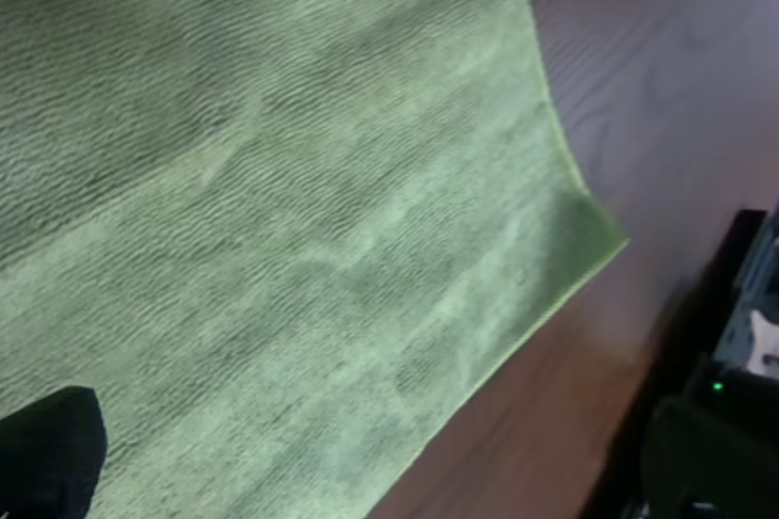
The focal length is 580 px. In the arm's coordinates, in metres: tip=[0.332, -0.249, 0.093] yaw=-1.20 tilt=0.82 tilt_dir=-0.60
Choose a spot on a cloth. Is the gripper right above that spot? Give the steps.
Cloth: at (189, 183)
Where the gripper would land: (136, 321)
Offset right in the image: about 0.015 m
Offset up in the image: about 0.041 m
Image right, in the arm's axes = (cos(yaw), sin(yaw)) = (cos(-1.20), sin(-1.20)) = (0.362, -0.932)
Image up, in the arm's axes = (-sin(yaw), cos(yaw)) = (0.932, 0.362)
Move = offset right * image right + offset up * image up = 0.015 * (0.362, -0.932) + 0.041 * (0.932, 0.362) = (0.044, 0.001) m
Target = tip + move = (0.332, -0.249) + (0.044, 0.001) = (0.376, -0.248) m
Distance to move = sqrt(0.044^2 + 0.001^2) = 0.044 m
Lined up (within 0.02 m)? 0.044 >= 0.02, so no
